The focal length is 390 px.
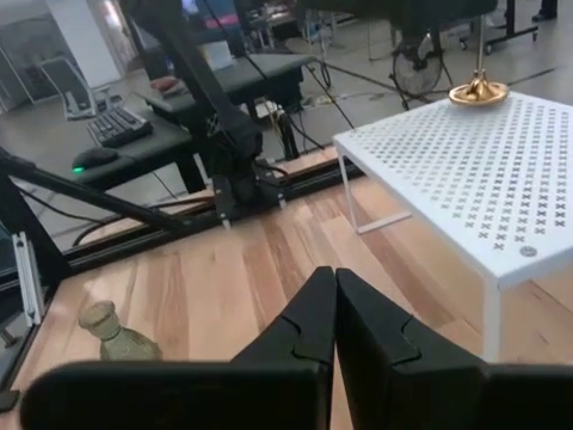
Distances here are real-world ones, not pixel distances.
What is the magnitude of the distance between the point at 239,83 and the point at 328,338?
106.5 centimetres

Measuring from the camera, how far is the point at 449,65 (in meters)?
3.980

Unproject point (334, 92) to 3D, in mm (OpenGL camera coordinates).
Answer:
(521, 1313, -4147)

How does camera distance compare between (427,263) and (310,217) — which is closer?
(427,263)

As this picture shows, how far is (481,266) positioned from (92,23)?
4.966 meters

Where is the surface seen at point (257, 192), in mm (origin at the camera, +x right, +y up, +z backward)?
(-53, 40, -708)

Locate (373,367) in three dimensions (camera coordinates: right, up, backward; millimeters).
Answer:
(15, -26, -65)

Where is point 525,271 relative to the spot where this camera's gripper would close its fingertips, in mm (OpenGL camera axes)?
(136, -16, -128)

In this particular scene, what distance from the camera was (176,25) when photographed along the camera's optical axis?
0.602m

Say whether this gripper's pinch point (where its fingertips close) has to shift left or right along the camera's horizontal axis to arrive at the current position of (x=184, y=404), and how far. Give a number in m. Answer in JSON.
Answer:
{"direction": "left", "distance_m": 0.023}

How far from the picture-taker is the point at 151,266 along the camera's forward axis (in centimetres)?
64.8

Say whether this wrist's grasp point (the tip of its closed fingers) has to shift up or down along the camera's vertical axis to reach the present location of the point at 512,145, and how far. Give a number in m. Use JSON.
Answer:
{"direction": "up", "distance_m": 0.087}

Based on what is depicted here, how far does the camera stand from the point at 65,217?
2.382ft

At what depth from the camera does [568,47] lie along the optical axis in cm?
360.0

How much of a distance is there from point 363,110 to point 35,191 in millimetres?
3224

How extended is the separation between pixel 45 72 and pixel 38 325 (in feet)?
15.396

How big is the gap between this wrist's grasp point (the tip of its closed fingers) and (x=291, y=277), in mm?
426

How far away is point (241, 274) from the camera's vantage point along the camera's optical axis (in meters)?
0.566

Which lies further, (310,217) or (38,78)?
(38,78)

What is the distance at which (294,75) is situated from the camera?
113.3cm

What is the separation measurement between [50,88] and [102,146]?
413.3 centimetres

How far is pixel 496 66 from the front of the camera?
3.683 meters

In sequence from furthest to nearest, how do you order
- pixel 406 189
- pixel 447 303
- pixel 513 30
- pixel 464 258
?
1. pixel 513 30
2. pixel 447 303
3. pixel 406 189
4. pixel 464 258

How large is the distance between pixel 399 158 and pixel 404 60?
3619mm

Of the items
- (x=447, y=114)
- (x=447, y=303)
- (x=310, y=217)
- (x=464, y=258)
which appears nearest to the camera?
(x=464, y=258)

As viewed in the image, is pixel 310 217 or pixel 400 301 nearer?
pixel 400 301

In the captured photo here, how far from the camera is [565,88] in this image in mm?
2922
